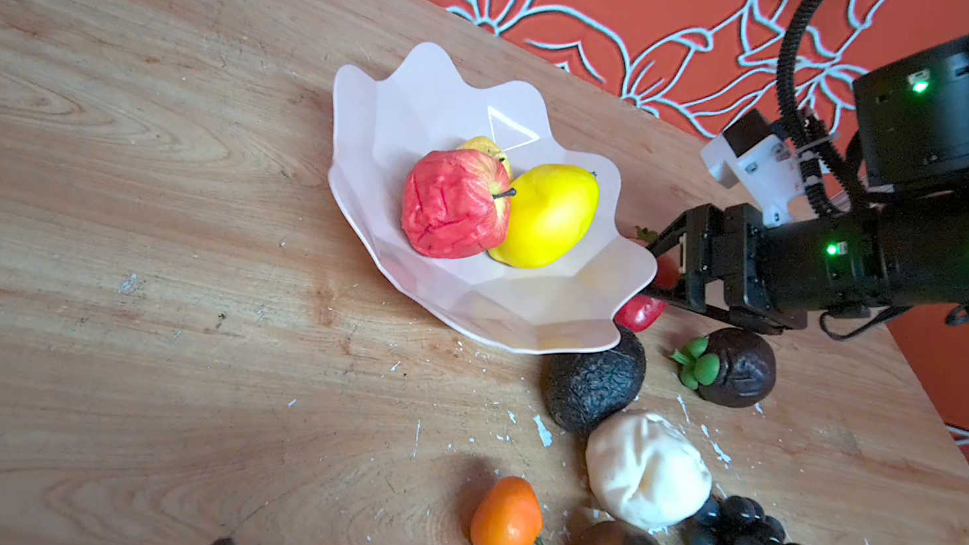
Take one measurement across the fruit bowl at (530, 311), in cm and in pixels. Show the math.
Actual span ≈ 23.8 cm
Edge pixels: (342, 67), (619, 337)
Span in the image = √((619 − 342)² + (337 − 67)²) = 387 px
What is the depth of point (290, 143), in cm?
33.2
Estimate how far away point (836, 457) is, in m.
0.421
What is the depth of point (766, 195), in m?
0.310
